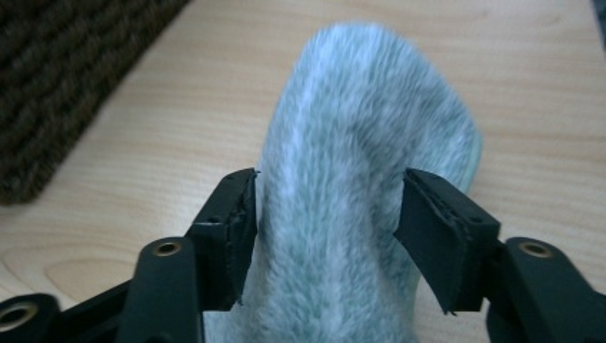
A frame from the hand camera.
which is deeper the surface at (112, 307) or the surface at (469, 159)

the surface at (469, 159)

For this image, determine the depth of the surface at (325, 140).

about 9.3 centimeters

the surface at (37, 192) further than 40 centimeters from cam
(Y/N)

N

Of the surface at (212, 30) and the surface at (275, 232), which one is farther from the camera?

the surface at (212, 30)

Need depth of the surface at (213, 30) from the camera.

about 22.9 centimeters

